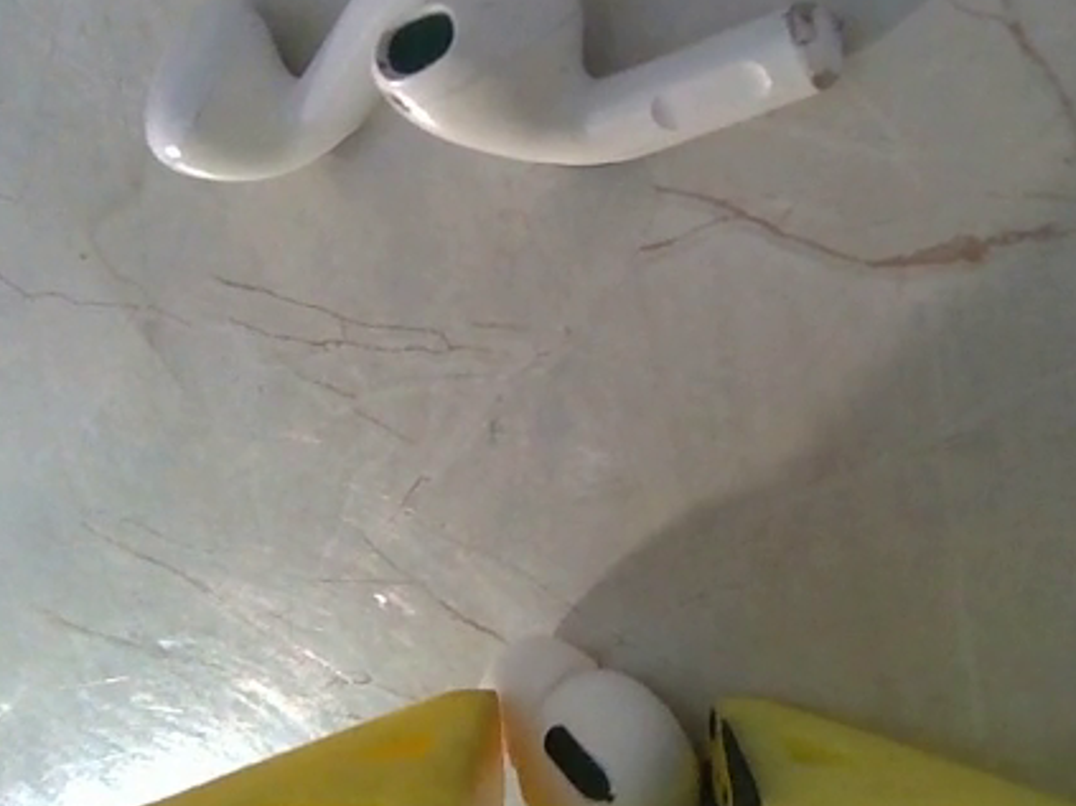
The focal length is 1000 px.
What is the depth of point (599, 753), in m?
0.08
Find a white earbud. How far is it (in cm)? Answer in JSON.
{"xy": [482, 67], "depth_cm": 6.9}
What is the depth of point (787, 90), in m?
0.07
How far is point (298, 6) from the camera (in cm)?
9.2
